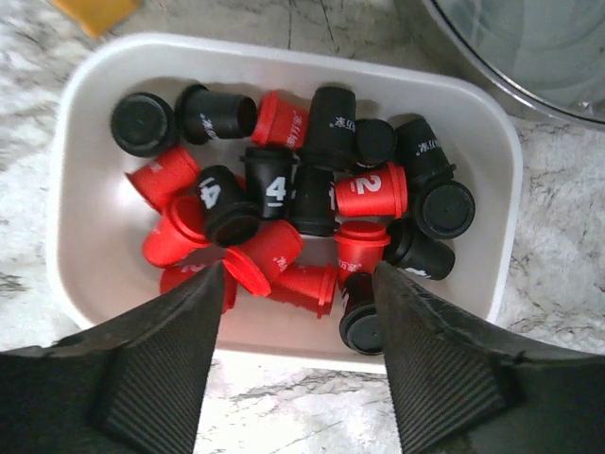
point (136,130) depth = 0.21 m
distance camera to point (400,157) = 0.23 m
depth to point (250,300) = 0.26 m
point (432,238) z-depth = 0.24 m
